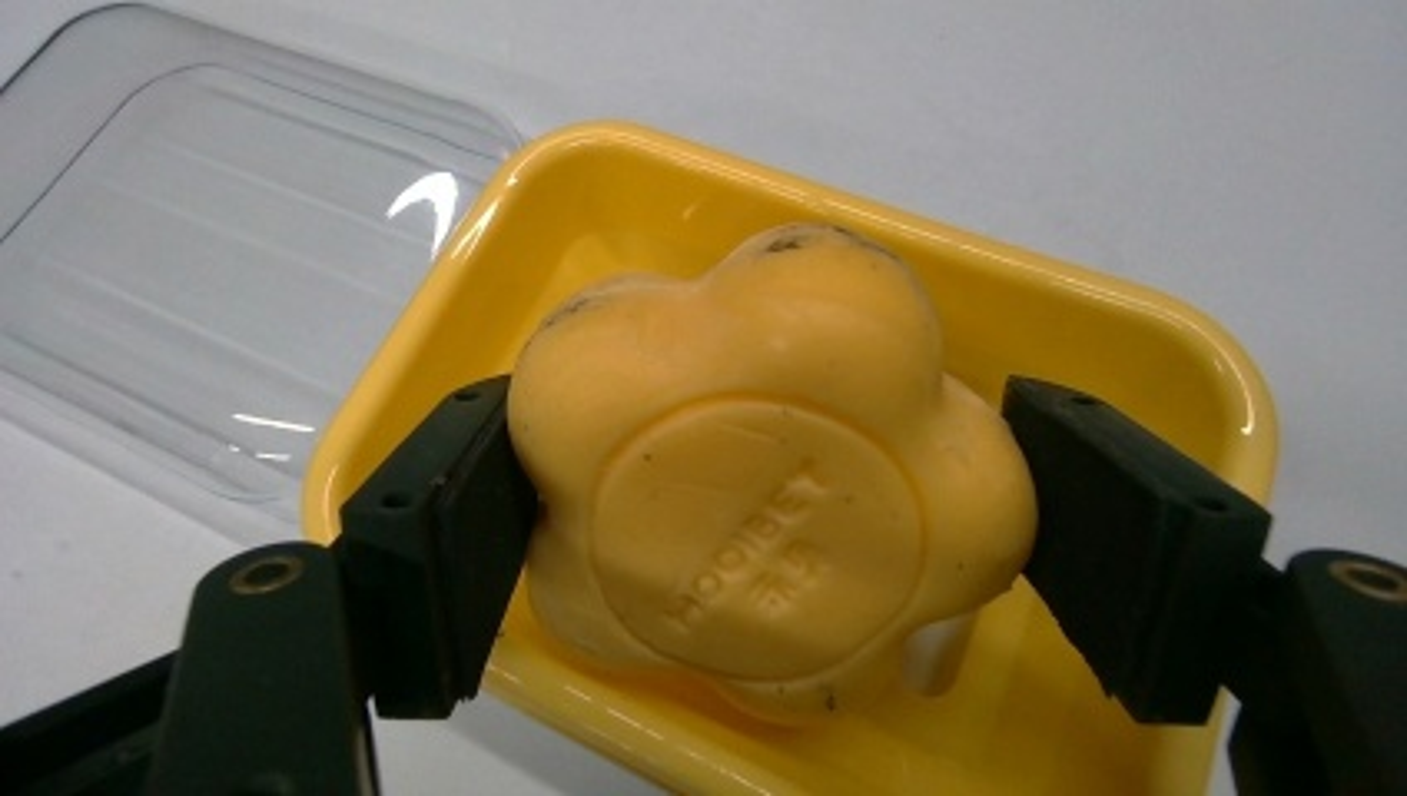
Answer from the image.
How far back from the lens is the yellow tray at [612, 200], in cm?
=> 13.7 cm
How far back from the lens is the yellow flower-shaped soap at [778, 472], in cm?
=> 7.2 cm
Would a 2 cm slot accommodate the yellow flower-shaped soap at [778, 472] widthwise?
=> no
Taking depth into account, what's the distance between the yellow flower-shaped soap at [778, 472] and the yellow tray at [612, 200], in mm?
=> 82 mm
